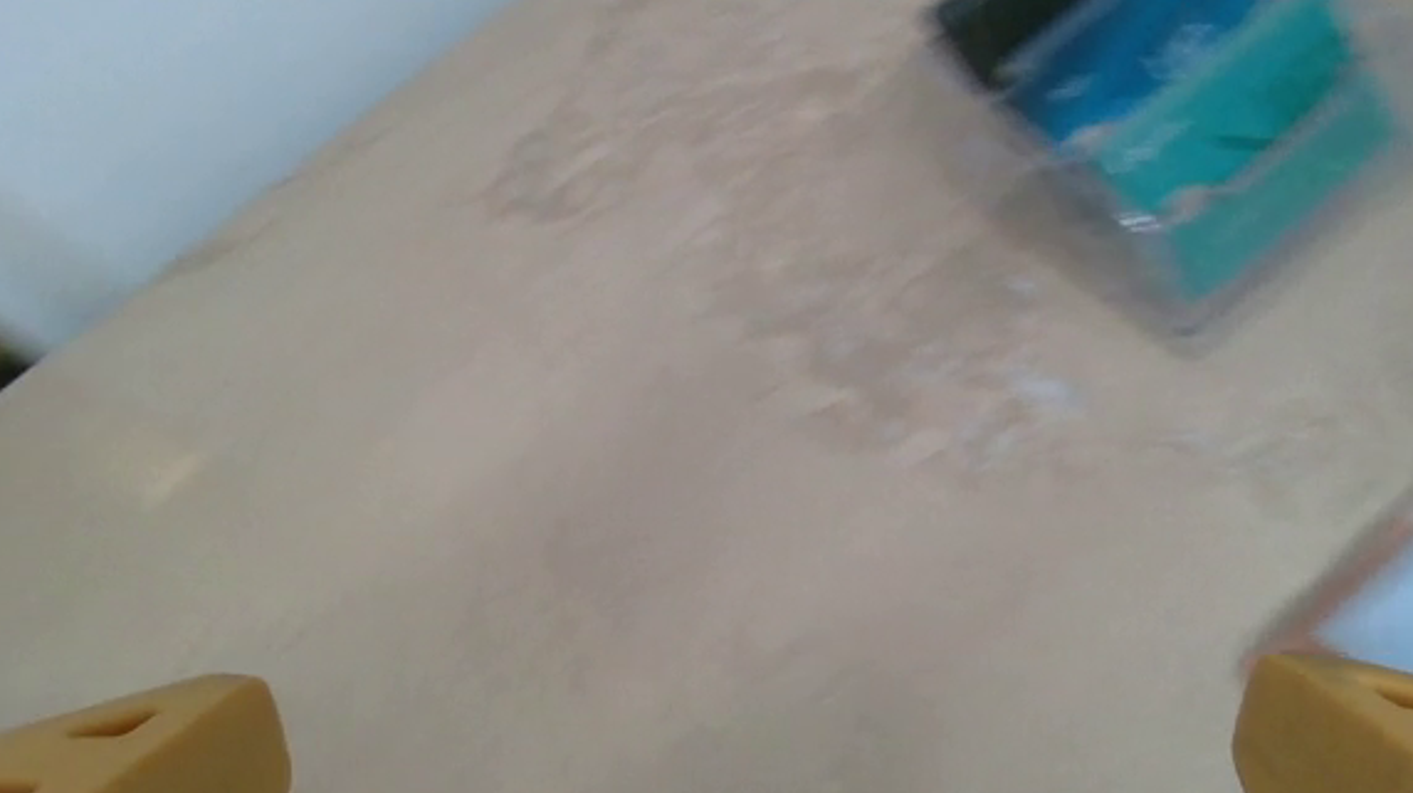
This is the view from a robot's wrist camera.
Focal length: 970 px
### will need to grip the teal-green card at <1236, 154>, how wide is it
about 0.058 metres

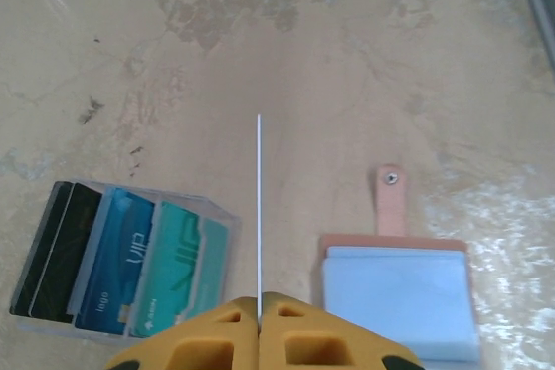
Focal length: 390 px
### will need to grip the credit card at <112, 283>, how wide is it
about 0.031 metres

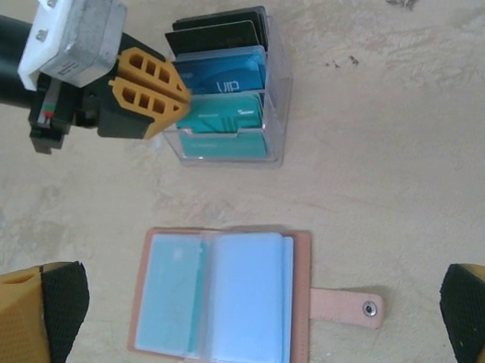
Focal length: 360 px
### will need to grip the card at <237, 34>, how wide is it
about 0.020 metres

